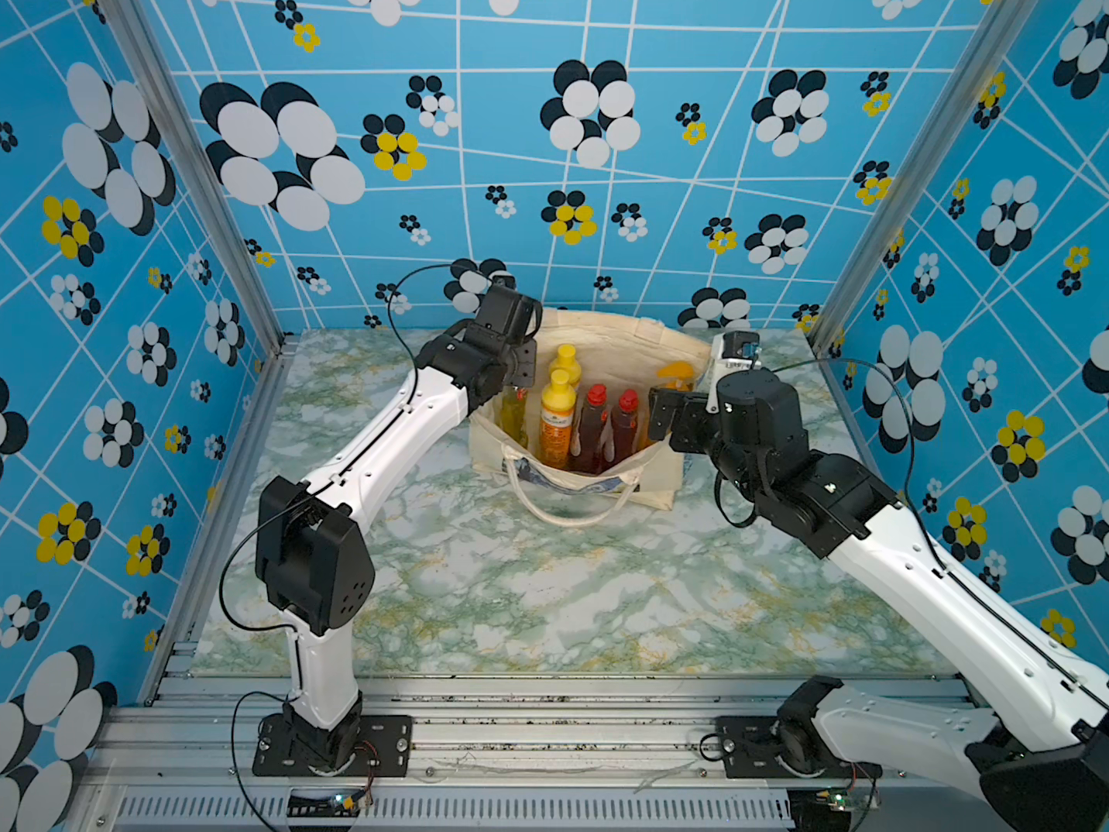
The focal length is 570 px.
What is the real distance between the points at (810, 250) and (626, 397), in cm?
53.6
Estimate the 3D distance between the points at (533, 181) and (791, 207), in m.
0.47
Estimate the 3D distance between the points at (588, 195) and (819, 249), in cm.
46.3
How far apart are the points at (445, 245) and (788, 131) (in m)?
0.62
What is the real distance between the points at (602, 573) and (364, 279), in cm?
72.7
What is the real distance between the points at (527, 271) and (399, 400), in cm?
64.8
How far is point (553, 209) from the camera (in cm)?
104.3
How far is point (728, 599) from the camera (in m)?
0.88
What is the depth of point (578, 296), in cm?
119.0
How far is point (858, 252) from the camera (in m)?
1.08
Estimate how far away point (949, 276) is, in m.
0.91
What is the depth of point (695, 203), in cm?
102.4
